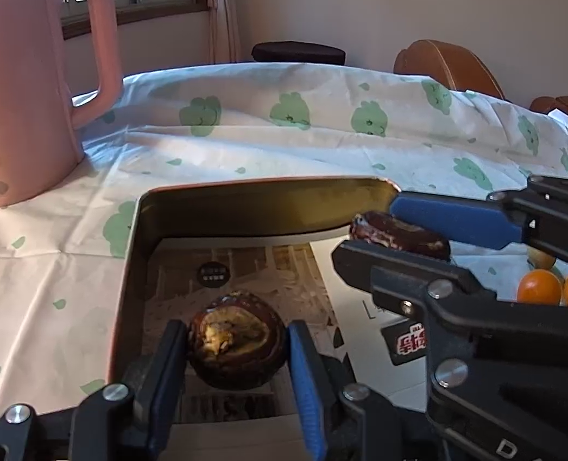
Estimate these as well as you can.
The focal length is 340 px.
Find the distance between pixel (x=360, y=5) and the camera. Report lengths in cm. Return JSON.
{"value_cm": 193.0}

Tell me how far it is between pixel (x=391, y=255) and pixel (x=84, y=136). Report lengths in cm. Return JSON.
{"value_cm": 35.1}

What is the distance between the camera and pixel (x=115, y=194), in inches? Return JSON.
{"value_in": 9.3}

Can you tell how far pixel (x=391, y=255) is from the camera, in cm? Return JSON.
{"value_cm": 10.1}

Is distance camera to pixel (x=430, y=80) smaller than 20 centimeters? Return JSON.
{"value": false}

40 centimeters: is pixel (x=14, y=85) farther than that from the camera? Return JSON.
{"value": false}

